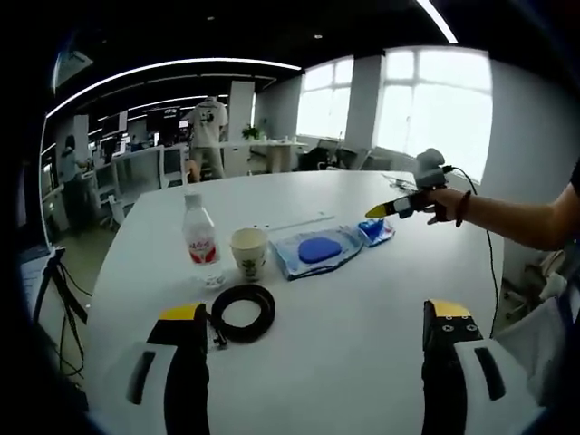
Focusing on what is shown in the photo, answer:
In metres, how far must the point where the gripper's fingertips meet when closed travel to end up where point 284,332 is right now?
0.172

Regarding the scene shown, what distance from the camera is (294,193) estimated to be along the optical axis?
794 millimetres

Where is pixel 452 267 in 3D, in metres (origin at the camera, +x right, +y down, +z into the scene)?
(0.397, 0.121, 0.411)

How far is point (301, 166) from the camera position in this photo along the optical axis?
108.94 inches

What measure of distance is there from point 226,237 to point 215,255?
0.183m

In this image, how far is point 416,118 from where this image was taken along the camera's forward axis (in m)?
2.026

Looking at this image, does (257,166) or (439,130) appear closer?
(439,130)

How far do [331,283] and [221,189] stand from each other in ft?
2.144

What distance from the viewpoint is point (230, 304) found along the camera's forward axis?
28.2 cm

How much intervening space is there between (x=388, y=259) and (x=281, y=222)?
0.312 m

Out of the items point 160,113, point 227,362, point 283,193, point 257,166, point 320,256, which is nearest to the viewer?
point 227,362

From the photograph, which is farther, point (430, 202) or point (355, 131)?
point (355, 131)

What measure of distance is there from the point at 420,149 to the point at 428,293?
246.7 cm

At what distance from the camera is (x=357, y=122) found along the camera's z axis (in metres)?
2.791

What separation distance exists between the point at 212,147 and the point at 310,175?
5.915ft

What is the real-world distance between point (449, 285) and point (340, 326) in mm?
298

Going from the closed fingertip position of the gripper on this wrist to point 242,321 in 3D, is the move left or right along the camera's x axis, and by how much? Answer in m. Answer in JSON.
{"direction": "left", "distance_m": 0.100}

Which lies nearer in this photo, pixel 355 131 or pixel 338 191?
pixel 338 191

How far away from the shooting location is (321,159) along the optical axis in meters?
2.622

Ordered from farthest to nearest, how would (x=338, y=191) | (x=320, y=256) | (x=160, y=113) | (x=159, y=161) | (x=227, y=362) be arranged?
(x=160, y=113) > (x=159, y=161) > (x=338, y=191) > (x=320, y=256) > (x=227, y=362)

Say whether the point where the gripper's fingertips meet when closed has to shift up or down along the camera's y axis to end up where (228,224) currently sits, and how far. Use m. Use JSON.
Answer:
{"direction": "up", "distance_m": 0.049}

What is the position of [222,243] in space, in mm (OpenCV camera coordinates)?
(-210, 47, 434)

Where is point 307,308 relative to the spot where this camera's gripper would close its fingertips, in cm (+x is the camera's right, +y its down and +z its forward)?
(0.1, 9.0, 17.3)

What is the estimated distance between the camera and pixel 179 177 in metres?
1.636

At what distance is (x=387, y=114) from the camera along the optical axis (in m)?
2.389

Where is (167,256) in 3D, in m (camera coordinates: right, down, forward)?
(-0.331, 0.075, 0.356)

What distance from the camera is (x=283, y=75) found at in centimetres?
423.5
